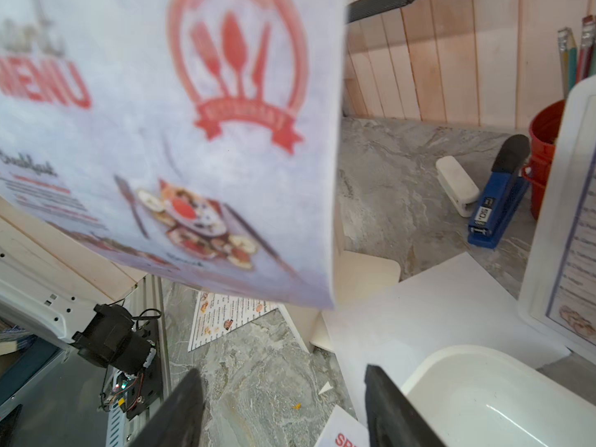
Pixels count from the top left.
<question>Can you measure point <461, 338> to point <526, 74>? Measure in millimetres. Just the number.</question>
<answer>413</answer>
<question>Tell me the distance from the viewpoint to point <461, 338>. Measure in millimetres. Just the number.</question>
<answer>316</answer>
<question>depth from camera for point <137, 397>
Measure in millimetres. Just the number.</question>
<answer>478</answer>
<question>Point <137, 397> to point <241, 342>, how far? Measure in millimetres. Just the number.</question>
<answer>213</answer>
